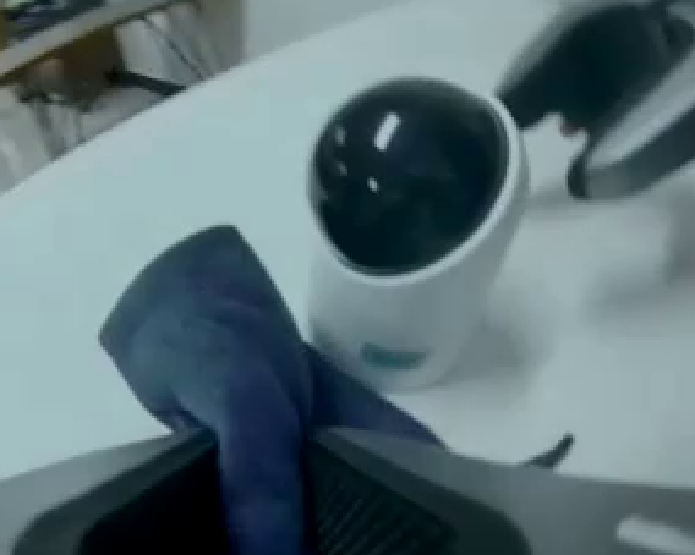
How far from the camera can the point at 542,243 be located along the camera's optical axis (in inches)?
8.09

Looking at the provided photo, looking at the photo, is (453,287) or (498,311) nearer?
(453,287)

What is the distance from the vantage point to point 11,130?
1938 millimetres

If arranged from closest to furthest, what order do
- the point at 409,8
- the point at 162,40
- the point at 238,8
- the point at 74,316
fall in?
the point at 74,316
the point at 409,8
the point at 238,8
the point at 162,40

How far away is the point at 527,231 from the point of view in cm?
21.1

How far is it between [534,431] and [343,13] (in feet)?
4.23

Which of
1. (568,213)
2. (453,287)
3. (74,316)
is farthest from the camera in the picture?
(568,213)

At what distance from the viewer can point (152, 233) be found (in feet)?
0.72

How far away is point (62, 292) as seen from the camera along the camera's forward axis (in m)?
0.18

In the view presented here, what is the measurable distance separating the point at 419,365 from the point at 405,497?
66 mm

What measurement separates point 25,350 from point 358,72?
38.9 centimetres

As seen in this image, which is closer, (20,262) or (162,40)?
(20,262)

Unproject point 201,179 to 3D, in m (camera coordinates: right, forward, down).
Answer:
(-0.107, 0.254, -0.074)

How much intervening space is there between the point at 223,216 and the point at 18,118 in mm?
3354

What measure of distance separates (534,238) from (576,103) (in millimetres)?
75

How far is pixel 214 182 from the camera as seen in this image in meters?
0.25

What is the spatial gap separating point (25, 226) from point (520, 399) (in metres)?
0.35

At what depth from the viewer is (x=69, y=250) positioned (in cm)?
20.8

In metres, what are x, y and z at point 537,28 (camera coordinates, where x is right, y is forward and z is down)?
(0.293, 0.466, -0.346)

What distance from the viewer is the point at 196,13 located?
136.0cm

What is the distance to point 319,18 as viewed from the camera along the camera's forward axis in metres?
1.11

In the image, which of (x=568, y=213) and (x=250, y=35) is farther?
(x=250, y=35)

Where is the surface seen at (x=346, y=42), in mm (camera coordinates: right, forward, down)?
(11, 435, -304)
